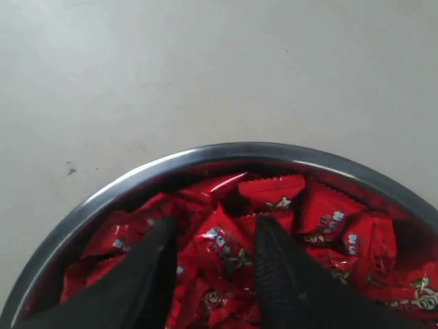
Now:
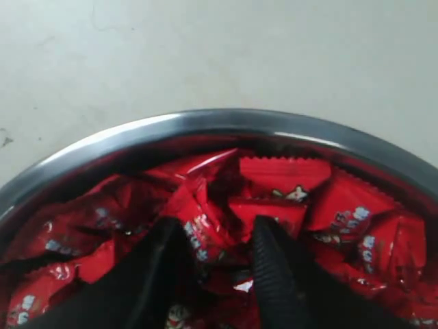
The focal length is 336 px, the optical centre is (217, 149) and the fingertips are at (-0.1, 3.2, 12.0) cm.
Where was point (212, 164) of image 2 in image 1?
[229, 183]
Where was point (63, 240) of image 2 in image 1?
[125, 241]
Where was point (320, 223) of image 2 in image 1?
[308, 226]
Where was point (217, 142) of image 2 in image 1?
[231, 166]
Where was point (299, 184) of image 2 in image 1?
[284, 195]
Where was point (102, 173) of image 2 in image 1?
[149, 192]
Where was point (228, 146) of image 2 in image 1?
[240, 169]
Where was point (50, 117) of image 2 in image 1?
[104, 152]
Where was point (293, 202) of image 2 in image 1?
[282, 209]
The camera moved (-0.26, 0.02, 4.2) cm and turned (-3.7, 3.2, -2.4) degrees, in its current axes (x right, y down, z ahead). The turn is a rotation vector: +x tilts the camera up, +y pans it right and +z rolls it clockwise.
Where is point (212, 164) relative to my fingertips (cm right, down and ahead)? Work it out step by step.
Same point in image 1: (229, 183)
Lens distortion: small
Corrected for the turn = (229, 183) rotated by (3.7, -3.2, 2.4) degrees = (209, 161)
Parallax in x = 209 - 212 = -3 px, too small to triangulate
Depth ≈ 11.7 cm
Right of the camera = (x - centre x) * depth / focal length = (212 - 217) * 11.7 / 336 = -0.2 cm
Down from the camera = (y - centre y) * depth / focal length = (164 - 149) * 11.7 / 336 = 0.5 cm
Offset = (right, down, depth) - fingertips = (-0.2, 0.5, 11.7) - (-0.1, 3.2, 12.0) = (-0.1, -2.7, -0.3) cm
Between the fingers? no
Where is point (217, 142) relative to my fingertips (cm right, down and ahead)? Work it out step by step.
Same point in image 1: (231, 166)
Lens distortion: small
Corrected for the turn = (231, 166) rotated by (3.7, -3.2, 2.4) degrees = (212, 144)
Parallax in x = 212 - 217 = -5 px, too small to triangulate
Depth ≈ 11.4 cm
Right of the camera = (x - centre x) * depth / focal length = (217 - 217) * 11.4 / 336 = 0.0 cm
Down from the camera = (y - centre y) * depth / focal length = (142 - 149) * 11.4 / 336 = -0.2 cm
Offset = (right, down, depth) - fingertips = (0.0, -0.2, 11.4) - (-0.1, 3.2, 12.0) = (0.1, -3.4, -0.6) cm
Between the fingers? no
